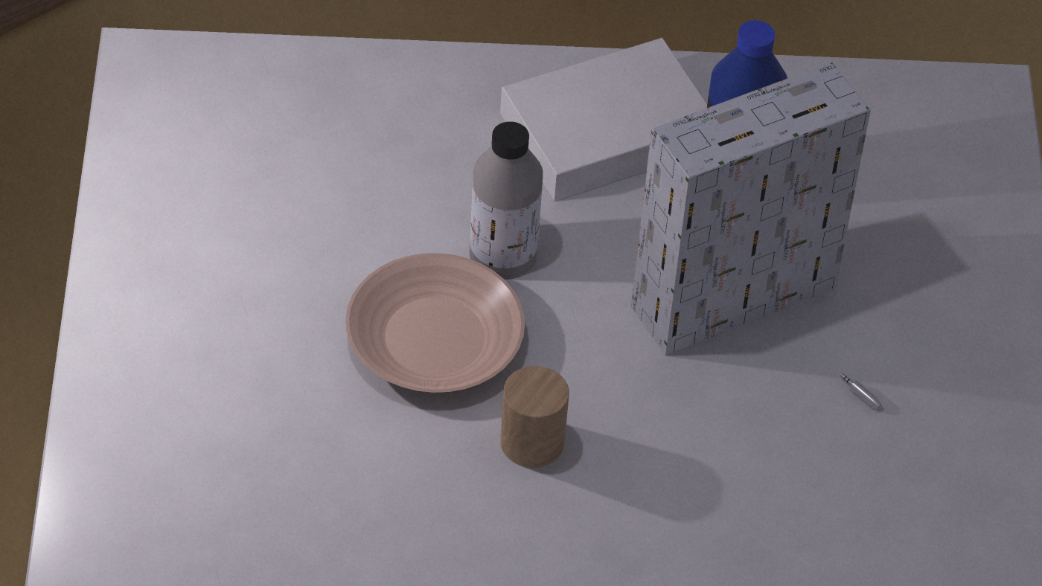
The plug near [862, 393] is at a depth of 252 cm.
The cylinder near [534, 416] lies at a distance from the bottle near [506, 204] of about 20 cm.
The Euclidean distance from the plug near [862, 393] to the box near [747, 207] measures 20 cm.
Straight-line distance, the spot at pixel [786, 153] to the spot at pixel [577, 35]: 137 cm.
